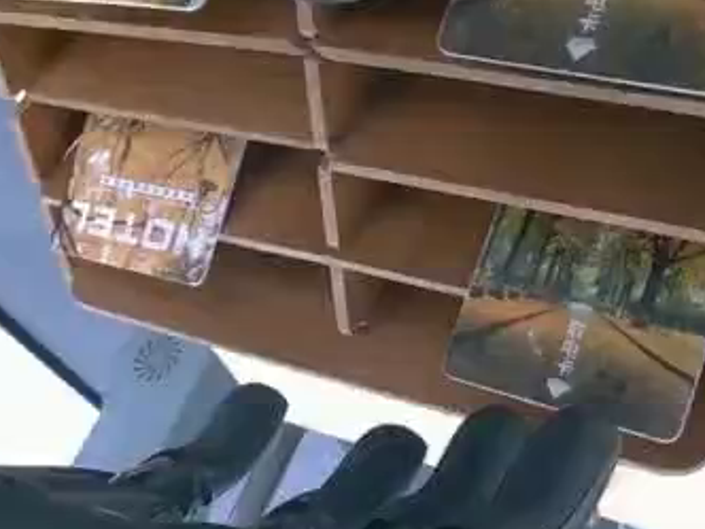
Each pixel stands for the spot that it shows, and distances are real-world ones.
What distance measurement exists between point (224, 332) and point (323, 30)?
89mm

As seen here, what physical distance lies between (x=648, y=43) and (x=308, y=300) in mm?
121

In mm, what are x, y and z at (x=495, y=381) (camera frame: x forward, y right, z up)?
(195, 31, -25)

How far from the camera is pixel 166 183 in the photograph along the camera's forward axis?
24.3 cm

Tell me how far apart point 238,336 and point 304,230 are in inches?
1.47

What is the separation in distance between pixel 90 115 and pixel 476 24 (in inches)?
5.23

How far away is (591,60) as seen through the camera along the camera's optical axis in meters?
0.152

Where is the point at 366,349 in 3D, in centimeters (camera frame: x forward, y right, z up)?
(23.3, 0.4, -2.2)

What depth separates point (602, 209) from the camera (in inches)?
7.05

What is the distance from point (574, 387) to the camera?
0.619ft

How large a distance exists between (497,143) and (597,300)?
0.039m

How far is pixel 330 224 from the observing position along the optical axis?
216mm

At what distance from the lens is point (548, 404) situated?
19.0 cm

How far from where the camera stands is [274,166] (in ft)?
0.783

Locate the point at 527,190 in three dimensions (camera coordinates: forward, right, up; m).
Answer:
(0.187, 0.036, 0.015)

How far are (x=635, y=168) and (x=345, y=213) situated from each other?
68 mm

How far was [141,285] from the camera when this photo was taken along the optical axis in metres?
0.259

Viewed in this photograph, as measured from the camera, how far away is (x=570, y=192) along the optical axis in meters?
0.184
